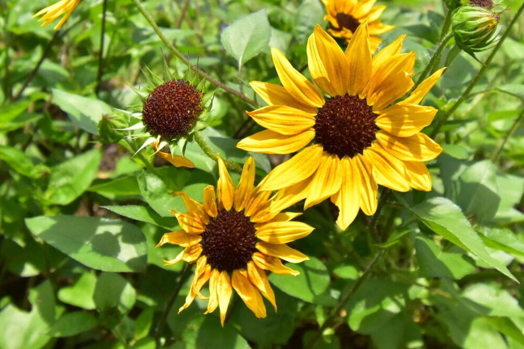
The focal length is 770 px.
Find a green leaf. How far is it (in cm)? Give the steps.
Position in the image: (94, 241)
Edges: (25, 222), (145, 255)
Apparent span = sqrt((145 - 25)^2 + (255 - 222)^2) = 124 px
Physical span ≈ 6.0 cm
Distance = focal length * physical span / apparent span = 770 * 6.0 / 124 = 37.3 cm
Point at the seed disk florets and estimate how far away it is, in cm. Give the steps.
Position in the image: (172, 109)
Edges: (148, 131), (196, 87)
Apparent span = sqrt((196 - 148)^2 + (131 - 87)^2) = 65 px
Physical span ≈ 2.8 cm
Distance = focal length * physical span / apparent span = 770 * 2.8 / 65 = 33.2 cm
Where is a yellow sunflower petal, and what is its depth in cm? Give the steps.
Position in the image: (275, 142)
Edges: (235, 145), (312, 138)
Apparent span = sqrt((312 - 235)^2 + (145 - 138)^2) = 77 px
Physical span ≈ 3.3 cm
Distance = focal length * physical span / apparent span = 770 * 3.3 / 77 = 33.0 cm
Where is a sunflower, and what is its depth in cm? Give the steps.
Position in the image: (344, 126)
Edges: (260, 184), (442, 69)
Apparent span = sqrt((442 - 260)^2 + (184 - 69)^2) = 215 px
Physical span ≈ 9.2 cm
Distance = focal length * physical span / apparent span = 770 * 9.2 / 215 = 32.9 cm
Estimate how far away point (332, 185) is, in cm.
32.7
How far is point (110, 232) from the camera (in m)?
0.381
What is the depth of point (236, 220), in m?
0.342
